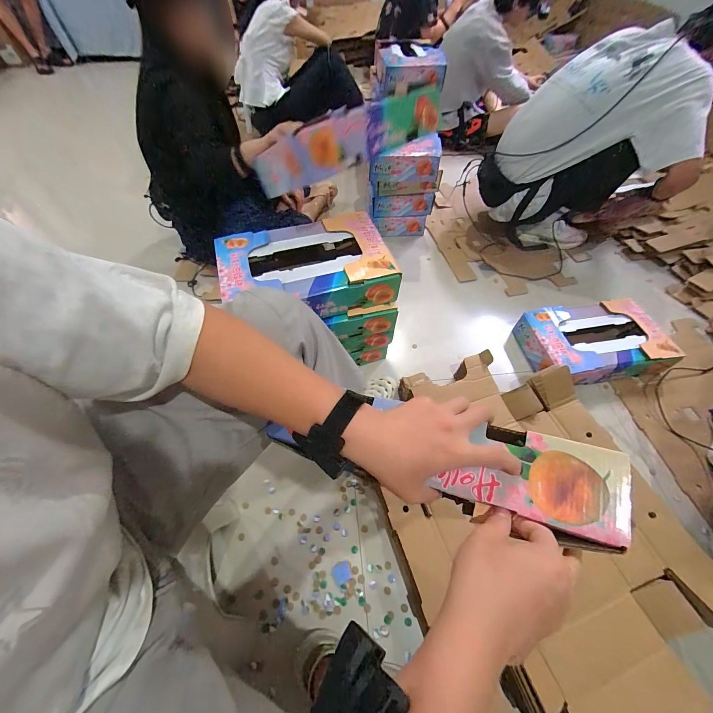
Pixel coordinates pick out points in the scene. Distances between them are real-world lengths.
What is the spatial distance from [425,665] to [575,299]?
1.39m

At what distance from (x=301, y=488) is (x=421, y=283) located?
0.90 meters

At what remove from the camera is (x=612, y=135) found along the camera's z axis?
1.09 metres

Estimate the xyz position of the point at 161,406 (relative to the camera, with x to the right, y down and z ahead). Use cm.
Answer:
(-23.5, 6.0, 37.0)

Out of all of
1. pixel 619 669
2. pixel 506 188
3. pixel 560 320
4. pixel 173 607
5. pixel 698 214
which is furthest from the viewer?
pixel 698 214

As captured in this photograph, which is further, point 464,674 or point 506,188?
point 506,188

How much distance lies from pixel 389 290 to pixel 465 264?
0.76 meters

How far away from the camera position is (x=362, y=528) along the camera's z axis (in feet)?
2.56

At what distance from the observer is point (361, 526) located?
30.76 inches

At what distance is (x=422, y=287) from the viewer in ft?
4.17

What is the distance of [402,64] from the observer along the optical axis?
4.663 ft

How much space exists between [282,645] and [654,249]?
2.07 metres

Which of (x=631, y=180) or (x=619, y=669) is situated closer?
(x=619, y=669)

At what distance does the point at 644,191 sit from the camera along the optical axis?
1.22 meters

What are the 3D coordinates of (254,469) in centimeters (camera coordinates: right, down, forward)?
(-28.2, 31.2, 84.8)

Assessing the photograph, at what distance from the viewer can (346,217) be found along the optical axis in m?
0.83

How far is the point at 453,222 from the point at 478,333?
687 mm

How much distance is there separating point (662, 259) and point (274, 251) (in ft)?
5.79

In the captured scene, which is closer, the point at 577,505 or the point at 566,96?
the point at 577,505

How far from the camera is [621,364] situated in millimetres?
974

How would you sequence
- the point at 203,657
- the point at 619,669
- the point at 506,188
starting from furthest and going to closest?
the point at 506,188
the point at 619,669
the point at 203,657

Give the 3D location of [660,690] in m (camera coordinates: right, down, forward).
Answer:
(0.580, 0.637, 0.589)

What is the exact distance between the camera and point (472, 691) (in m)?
0.19
